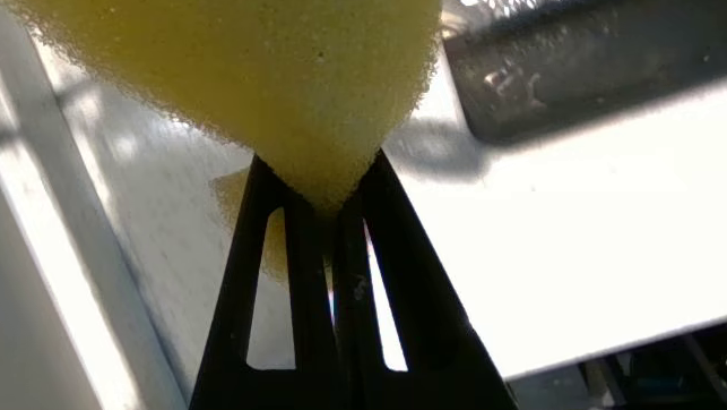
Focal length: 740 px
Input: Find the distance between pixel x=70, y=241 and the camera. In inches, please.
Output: 10.6
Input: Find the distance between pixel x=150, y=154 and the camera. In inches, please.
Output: 11.8
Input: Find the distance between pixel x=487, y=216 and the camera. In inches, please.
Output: 12.4
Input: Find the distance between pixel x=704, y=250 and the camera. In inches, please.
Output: 12.8
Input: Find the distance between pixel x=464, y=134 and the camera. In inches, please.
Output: 12.0
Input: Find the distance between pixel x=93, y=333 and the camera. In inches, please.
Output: 10.9
